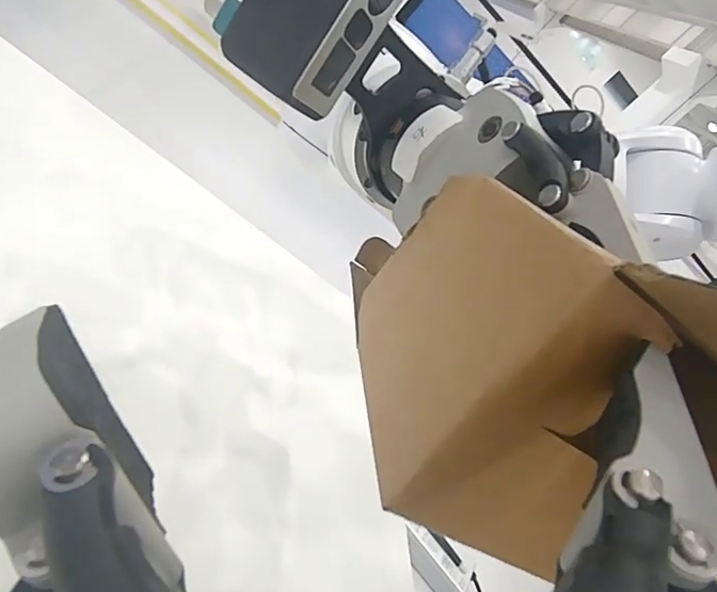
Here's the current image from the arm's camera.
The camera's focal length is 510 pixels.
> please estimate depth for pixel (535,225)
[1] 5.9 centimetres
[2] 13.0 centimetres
[2] 13.0 centimetres
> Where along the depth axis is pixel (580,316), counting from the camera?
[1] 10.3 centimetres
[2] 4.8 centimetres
[1] 10.3 centimetres
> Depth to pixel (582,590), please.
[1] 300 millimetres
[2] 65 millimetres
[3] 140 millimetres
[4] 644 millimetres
[2] 65 millimetres
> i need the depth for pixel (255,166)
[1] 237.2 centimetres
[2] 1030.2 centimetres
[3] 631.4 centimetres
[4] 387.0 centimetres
[1] 237.2 centimetres
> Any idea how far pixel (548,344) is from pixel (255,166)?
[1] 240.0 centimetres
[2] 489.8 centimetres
[1] 240.0 centimetres
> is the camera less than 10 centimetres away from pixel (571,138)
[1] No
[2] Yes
[1] No
